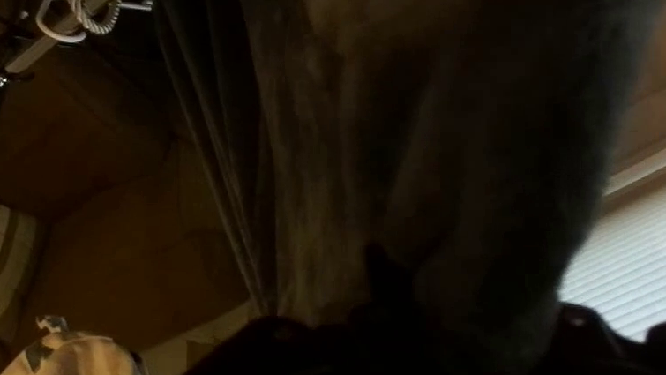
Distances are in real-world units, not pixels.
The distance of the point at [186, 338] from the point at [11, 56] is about 0.74 m.
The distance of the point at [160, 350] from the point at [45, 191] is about 0.46 m.
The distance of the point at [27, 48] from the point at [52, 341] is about 0.56 m.
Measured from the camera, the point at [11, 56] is 0.80 m away.
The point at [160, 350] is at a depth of 1.34 m.
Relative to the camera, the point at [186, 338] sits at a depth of 1.36 m.
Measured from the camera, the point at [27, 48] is 0.79 m away.
